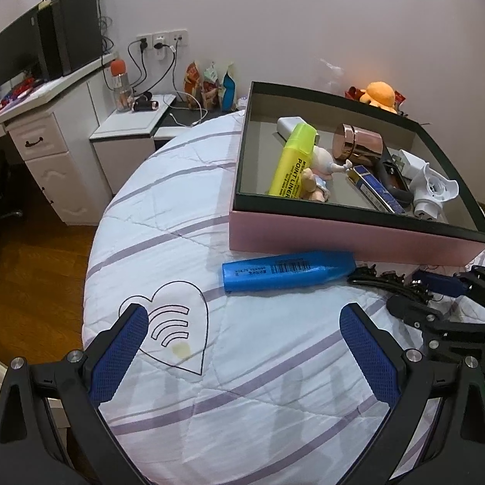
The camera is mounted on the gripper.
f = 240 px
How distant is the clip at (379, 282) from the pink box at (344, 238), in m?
0.054

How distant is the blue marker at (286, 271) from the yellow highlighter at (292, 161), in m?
0.086

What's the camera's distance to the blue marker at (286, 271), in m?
0.164

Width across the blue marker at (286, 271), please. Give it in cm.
2.5

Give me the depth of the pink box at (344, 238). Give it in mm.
162

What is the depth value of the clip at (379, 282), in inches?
6.7

